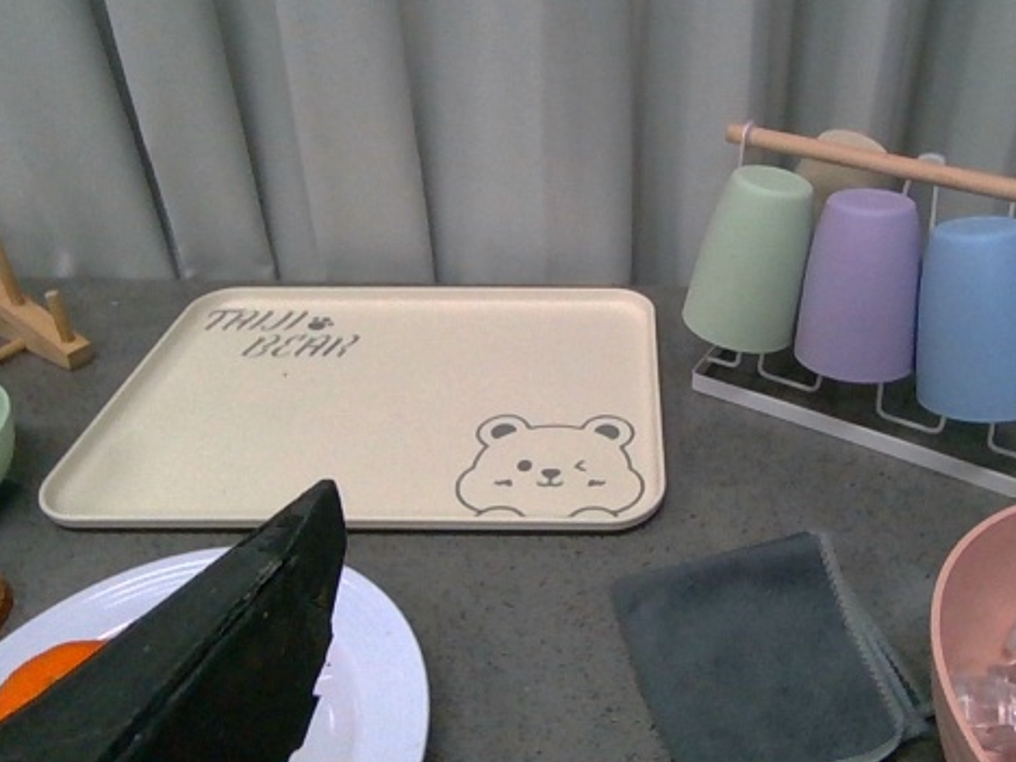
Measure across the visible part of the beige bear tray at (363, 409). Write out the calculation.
True size ~ 39.0 cm
Opposite edges: (106, 407), (661, 411)
Size in the image = sqrt((661 - 106)**2 + (411 - 407)**2) = 555 px
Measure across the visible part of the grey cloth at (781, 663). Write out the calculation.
True size ~ 12.3 cm
Opposite edges: (647, 705), (879, 633)
Size in the image = sqrt((879 - 647)**2 + (705 - 633)**2) = 243 px
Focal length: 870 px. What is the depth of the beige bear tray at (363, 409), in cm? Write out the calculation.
Distance = focal length * true size / size in the image = 870 * 39.0 / 555 = 61.1 cm
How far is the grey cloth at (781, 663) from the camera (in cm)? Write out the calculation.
Distance = focal length * true size / size in the image = 870 * 12.3 / 243 = 44.0 cm
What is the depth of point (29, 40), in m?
0.66
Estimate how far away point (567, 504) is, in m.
0.53
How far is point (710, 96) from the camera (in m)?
0.70
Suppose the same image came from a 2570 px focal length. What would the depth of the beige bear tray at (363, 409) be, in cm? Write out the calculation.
Distance = focal length * true size / size in the image = 2570 * 39.0 / 555 = 180.6 cm
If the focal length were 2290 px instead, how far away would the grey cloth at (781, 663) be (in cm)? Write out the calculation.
Distance = focal length * true size / size in the image = 2290 * 12.3 / 243 = 115.9 cm
